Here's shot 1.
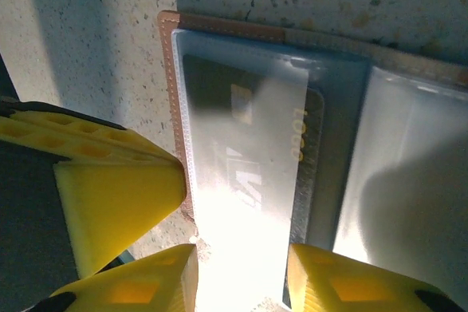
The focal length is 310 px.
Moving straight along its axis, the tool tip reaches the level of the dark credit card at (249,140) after 2.0 centimetres.
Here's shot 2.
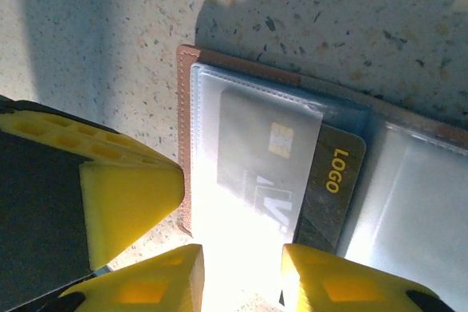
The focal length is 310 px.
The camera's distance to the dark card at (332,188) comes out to 9.7 centimetres.
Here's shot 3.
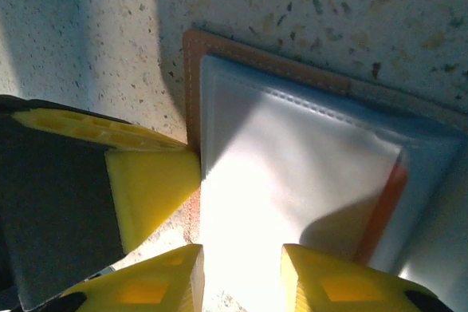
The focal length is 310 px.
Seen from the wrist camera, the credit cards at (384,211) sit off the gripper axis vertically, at 2.9 centimetres up.
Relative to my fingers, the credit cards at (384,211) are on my right.
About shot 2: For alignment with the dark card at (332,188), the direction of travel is right.
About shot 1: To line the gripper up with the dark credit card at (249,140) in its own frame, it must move 3.0 centimetres up.
